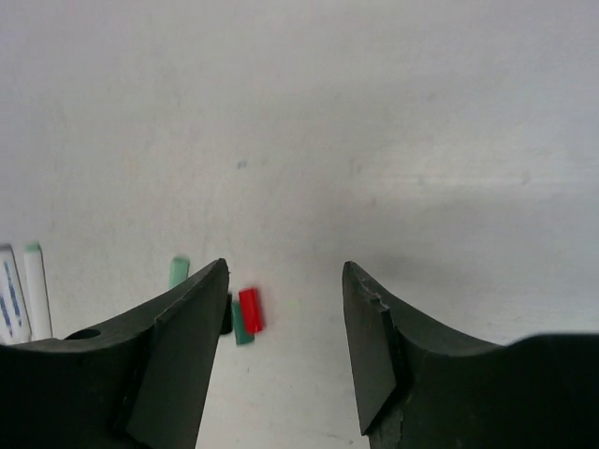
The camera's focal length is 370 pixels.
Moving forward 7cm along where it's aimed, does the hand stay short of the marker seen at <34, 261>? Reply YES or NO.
YES
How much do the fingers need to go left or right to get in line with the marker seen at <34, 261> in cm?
left by 24.4
